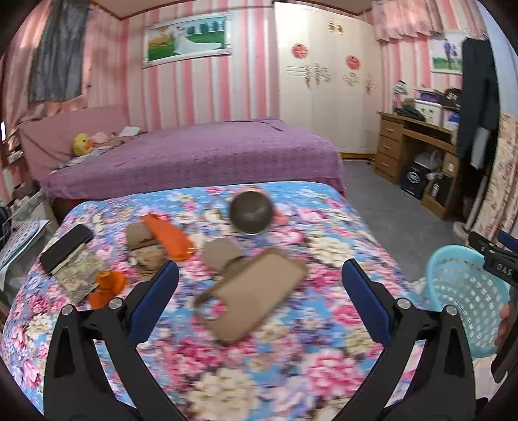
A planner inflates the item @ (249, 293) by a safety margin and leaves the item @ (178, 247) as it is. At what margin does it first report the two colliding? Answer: 0.066 m
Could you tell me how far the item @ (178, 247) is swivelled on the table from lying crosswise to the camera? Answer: 40°
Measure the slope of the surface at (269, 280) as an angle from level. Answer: 2°
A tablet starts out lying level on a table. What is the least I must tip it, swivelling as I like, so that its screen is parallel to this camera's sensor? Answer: 57°
